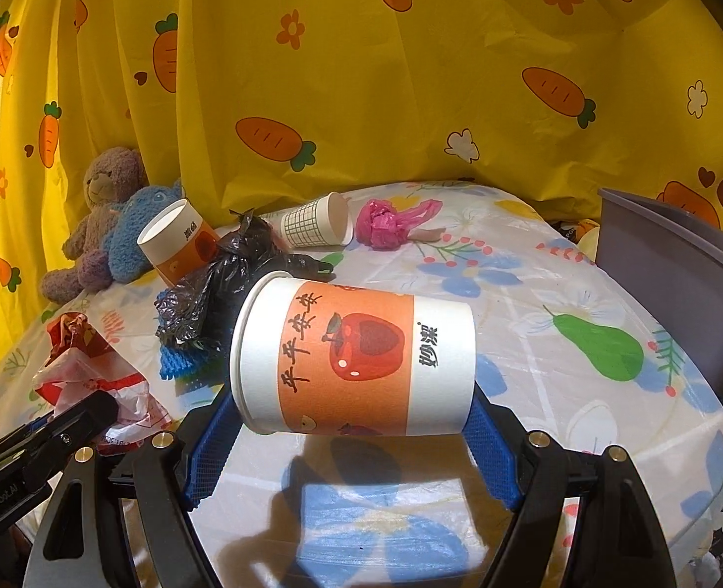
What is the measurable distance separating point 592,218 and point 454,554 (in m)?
0.646

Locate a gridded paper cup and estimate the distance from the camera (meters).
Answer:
(316, 221), 0.358 meters

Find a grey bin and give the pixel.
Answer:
(678,268)

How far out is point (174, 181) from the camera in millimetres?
523

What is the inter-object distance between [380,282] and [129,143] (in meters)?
0.691

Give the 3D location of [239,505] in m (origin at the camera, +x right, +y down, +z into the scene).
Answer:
(-0.063, 0.111, 0.124)

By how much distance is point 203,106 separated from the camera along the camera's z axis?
1.282ft

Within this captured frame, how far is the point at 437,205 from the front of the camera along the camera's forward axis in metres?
0.336

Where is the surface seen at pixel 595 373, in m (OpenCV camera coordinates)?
(0.157, 0.051, 0.155)

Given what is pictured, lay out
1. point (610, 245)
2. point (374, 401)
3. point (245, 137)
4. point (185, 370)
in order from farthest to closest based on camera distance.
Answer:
point (245, 137)
point (610, 245)
point (185, 370)
point (374, 401)

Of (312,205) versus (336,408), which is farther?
(312,205)

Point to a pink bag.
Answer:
(386, 221)

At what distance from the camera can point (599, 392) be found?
0.141m

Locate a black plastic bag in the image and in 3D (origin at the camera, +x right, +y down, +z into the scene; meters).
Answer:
(222,283), at (-0.095, -0.008, 0.194)

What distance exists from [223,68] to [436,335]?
0.602 meters

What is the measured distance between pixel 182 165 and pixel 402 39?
425 mm

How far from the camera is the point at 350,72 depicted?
39.2 cm

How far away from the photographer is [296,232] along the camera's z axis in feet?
1.234

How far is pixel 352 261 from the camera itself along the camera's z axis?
1.132 ft

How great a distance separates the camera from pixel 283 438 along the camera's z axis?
161 mm

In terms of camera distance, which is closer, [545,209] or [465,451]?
[465,451]
